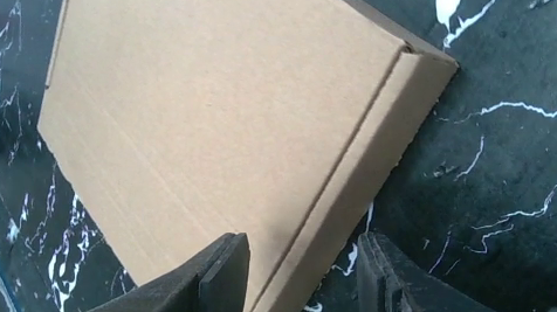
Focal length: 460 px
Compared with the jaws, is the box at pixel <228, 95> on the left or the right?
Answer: Left.
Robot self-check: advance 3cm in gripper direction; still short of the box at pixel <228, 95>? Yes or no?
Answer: Yes.
